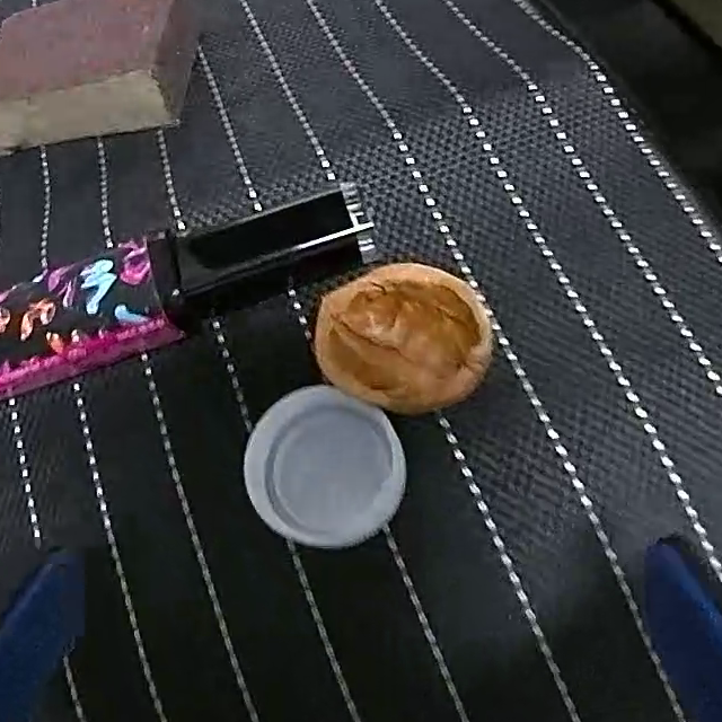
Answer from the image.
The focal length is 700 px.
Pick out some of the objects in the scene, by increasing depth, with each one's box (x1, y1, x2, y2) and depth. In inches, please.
- gray plastic bottle cap: [244, 385, 406, 549]; 5.4 in
- brown walnut shell: [314, 263, 494, 414]; 5.6 in

